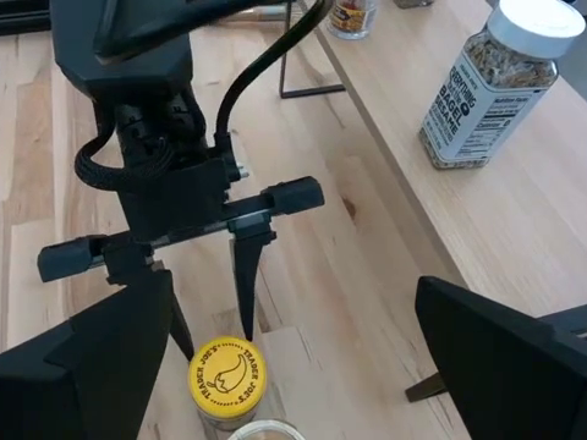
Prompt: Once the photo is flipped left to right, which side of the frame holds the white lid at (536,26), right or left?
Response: left

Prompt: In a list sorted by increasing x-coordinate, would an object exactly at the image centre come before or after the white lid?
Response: before

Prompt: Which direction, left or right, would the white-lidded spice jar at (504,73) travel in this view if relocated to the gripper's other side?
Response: left

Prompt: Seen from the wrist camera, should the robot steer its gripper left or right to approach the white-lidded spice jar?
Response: right

